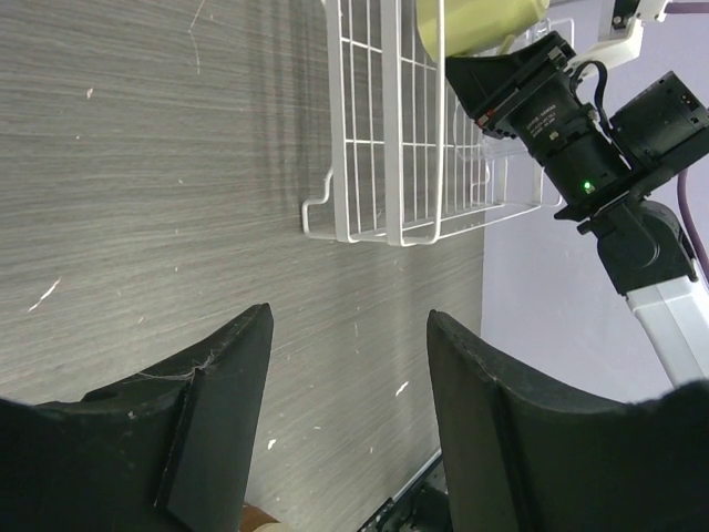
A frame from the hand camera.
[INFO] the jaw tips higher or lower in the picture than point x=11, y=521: higher
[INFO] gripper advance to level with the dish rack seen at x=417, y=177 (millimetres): 369
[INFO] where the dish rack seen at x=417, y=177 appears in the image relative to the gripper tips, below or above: above
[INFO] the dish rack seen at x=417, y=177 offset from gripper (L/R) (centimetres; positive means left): -8.2
